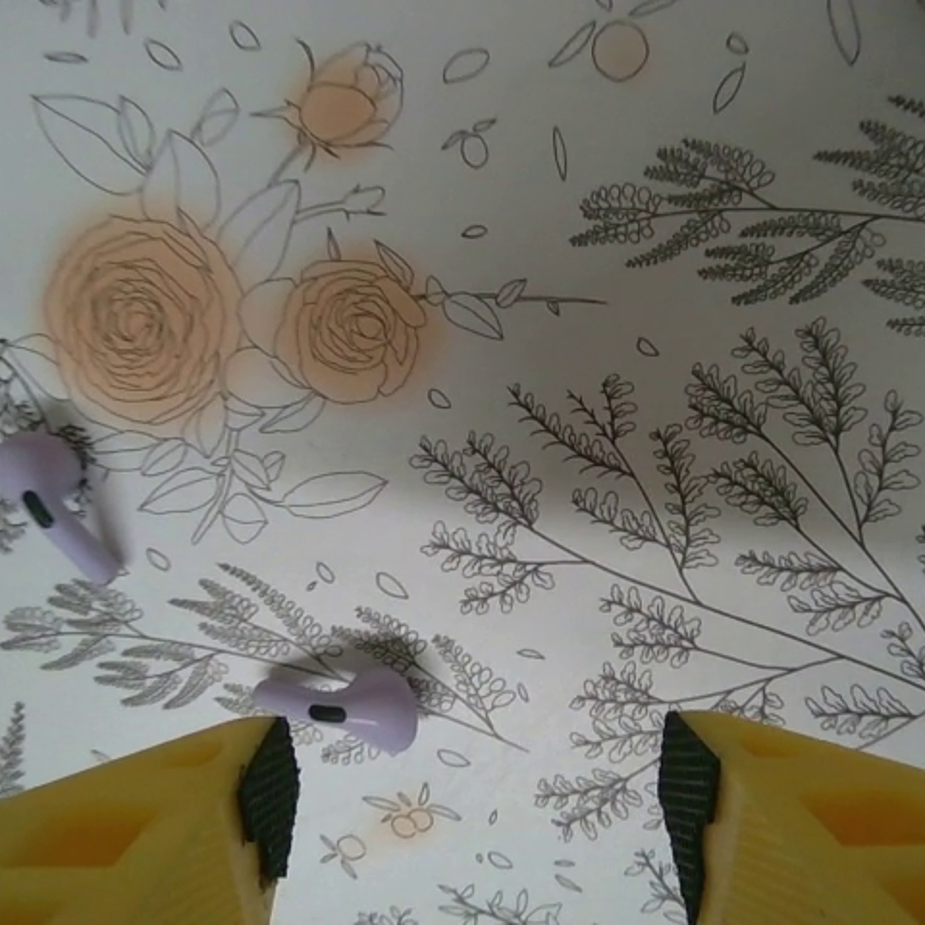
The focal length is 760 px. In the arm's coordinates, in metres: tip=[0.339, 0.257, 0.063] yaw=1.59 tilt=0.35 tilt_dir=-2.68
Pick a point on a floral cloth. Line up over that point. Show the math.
Floral cloth: pixel (754, 386)
Spot straight below the gripper: (515, 618)
Gap right in the image ~ 0.042 m
Gap up in the image ~ 0.043 m
Image right, in the arm's axes = (cos(yaw), sin(yaw)) = (cos(1.59), sin(1.59)) = (-0.019, 1.000)
Image up, in the arm's axes = (-sin(yaw), cos(yaw)) = (-1.000, -0.019)
Move = gap right * image right + gap up * image up = 0.042 * (-0.019, 1.000) + 0.043 * (-1.000, -0.019) = (-0.044, 0.041) m
New position = tip + move = (0.339, 0.257) + (-0.044, 0.041) = (0.295, 0.298) m
Length of the move = sqrt((-0.044)**2 + 0.041**2) = 0.060 m
Lined up to begin with (within 0.02 m)? 0.060 >= 0.02, so no
